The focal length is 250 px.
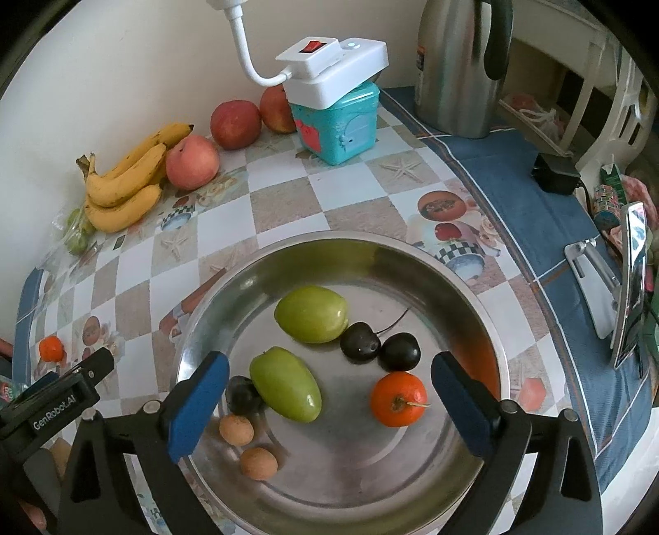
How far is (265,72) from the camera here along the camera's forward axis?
0.899ft

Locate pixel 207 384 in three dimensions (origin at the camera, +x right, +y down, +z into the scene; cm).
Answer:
(-4.8, 4.0, 8.7)

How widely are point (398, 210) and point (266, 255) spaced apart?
5.04 inches

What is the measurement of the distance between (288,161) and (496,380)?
0.975 ft

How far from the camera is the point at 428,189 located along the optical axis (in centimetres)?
23.1

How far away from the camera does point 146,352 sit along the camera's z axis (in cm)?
19.4

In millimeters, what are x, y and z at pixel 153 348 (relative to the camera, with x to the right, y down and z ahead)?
(-169, 63, 196)

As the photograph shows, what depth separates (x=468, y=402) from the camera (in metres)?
0.072

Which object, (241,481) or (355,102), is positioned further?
(355,102)

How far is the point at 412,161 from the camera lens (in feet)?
0.823

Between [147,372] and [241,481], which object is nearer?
[241,481]

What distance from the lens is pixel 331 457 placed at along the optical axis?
14.8cm

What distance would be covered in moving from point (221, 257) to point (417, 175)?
0.217 meters

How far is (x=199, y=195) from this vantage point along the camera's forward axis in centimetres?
26.9

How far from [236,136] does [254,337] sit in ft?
0.845

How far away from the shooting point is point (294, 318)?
0.164 metres

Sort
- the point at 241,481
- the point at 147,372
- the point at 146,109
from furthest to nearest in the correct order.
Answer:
the point at 146,109, the point at 147,372, the point at 241,481
